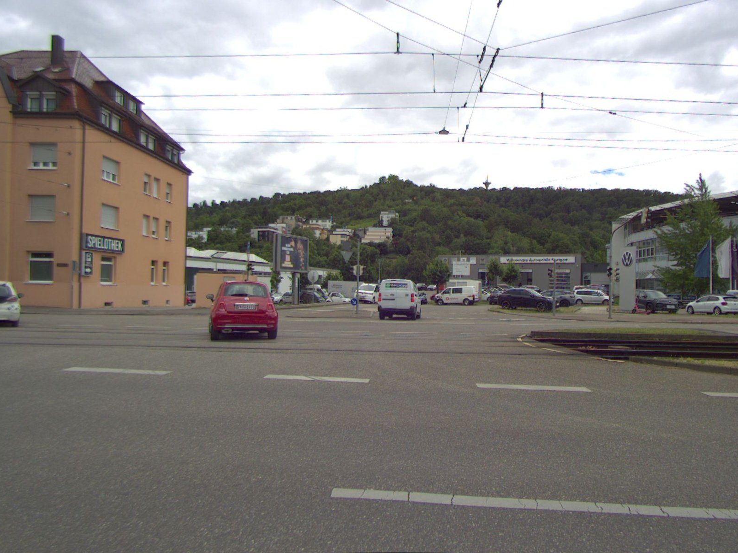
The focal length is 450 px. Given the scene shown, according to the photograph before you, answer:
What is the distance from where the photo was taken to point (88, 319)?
51.7ft

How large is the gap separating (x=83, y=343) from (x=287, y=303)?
2376 cm

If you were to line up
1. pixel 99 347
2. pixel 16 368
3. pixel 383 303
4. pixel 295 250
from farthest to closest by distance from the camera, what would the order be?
pixel 295 250
pixel 383 303
pixel 99 347
pixel 16 368

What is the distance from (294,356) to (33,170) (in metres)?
30.7

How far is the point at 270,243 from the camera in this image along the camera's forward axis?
116ft

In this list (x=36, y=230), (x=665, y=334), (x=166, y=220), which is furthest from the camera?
(x=166, y=220)

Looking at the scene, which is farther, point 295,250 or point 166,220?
point 166,220

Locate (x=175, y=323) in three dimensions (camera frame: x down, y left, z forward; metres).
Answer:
(1.41, 5.96, 14.55)

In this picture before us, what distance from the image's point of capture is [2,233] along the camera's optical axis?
29805mm

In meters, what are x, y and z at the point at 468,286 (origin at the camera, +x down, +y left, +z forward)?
(1.06, -10.68, 47.72)

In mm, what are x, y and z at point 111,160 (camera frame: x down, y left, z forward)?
(-8006, 18359, 33960)

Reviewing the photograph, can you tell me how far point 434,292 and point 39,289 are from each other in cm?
3422

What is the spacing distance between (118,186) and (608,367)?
35.9 meters

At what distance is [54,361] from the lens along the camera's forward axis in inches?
265

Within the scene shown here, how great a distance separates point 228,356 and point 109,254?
31.1 m

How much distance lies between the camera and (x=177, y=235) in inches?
1682

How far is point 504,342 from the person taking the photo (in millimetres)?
9789

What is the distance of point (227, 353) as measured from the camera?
785 cm

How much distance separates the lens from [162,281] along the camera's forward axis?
40.2m

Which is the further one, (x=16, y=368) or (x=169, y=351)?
(x=169, y=351)

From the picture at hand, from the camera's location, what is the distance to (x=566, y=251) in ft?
254

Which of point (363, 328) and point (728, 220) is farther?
point (728, 220)

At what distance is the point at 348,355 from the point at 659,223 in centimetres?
6701
